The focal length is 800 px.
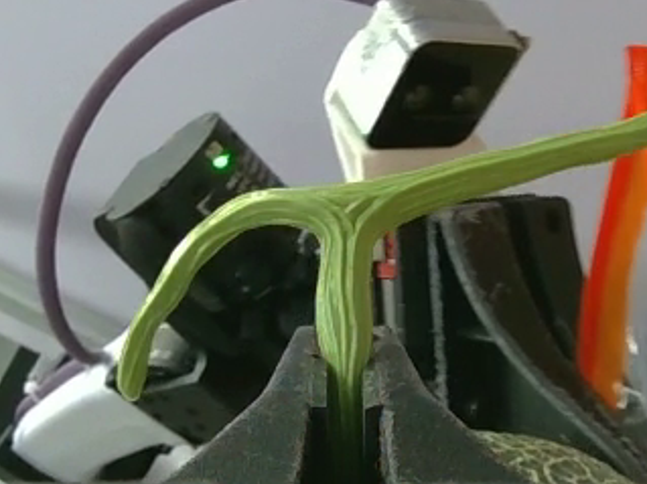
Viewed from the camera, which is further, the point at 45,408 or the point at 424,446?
the point at 45,408

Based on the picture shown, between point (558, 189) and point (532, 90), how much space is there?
3.50 inches

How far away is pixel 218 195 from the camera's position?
0.919ft

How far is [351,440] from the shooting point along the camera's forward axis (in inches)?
4.33

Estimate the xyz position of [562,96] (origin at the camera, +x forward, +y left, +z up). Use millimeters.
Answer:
(607, -184, 112)

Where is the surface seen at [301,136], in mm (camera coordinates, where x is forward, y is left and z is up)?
(683, 19, 90)

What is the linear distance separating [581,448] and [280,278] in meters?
0.14

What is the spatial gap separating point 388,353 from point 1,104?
73.0 centimetres

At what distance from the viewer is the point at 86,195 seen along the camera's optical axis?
2.591 feet

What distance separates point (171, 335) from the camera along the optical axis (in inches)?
13.62

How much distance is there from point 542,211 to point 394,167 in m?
0.05

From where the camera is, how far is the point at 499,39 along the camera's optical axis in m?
0.23

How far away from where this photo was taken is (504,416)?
0.736ft

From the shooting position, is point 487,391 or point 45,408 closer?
point 487,391

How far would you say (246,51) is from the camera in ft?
2.17

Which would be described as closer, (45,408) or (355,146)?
(355,146)

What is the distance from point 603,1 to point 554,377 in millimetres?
432

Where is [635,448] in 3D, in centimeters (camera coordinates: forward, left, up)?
(20.1, -8.1, -5.3)

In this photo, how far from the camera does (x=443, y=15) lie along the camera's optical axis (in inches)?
8.95

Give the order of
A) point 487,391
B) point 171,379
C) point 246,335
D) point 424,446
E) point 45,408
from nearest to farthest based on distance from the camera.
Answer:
point 424,446, point 487,391, point 246,335, point 171,379, point 45,408

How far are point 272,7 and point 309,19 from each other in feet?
0.10

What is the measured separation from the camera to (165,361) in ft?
1.14

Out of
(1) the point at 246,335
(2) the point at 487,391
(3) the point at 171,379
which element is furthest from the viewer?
(3) the point at 171,379
